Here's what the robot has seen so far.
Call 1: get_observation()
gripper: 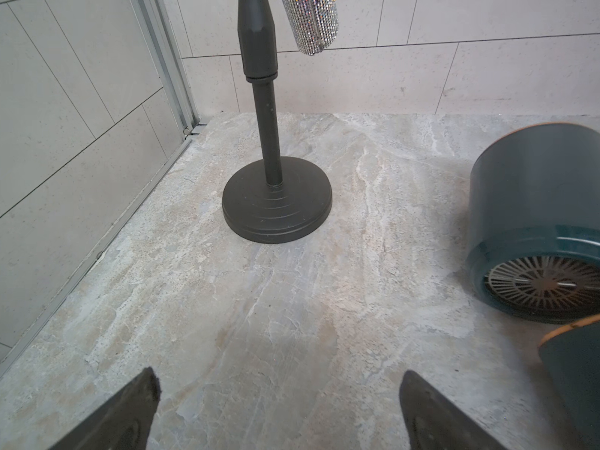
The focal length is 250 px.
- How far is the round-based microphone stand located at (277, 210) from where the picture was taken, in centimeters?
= 22.8
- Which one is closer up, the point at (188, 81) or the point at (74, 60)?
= point at (74, 60)
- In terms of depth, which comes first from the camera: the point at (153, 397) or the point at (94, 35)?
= point at (153, 397)
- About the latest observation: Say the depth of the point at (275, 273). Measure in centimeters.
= 19.8
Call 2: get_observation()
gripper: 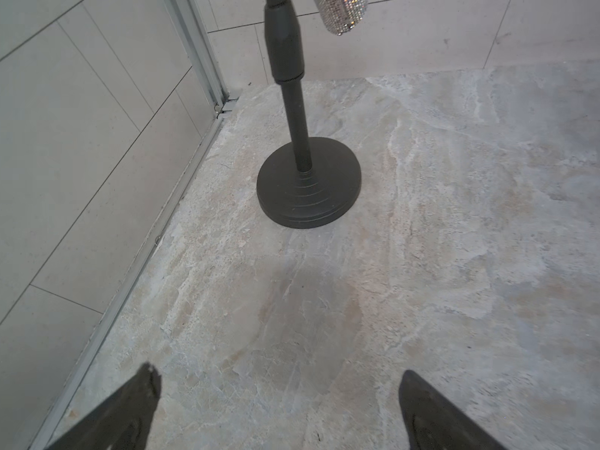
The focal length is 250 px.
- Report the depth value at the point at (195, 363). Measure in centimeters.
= 19.5
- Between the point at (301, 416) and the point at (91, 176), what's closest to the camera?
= point at (301, 416)
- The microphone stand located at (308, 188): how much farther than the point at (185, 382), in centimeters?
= 6.7
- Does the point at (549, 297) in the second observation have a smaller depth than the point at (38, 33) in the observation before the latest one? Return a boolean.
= True
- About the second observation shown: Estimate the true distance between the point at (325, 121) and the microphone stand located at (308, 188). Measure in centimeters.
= 11.1
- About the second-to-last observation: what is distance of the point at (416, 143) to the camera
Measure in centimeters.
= 30.1
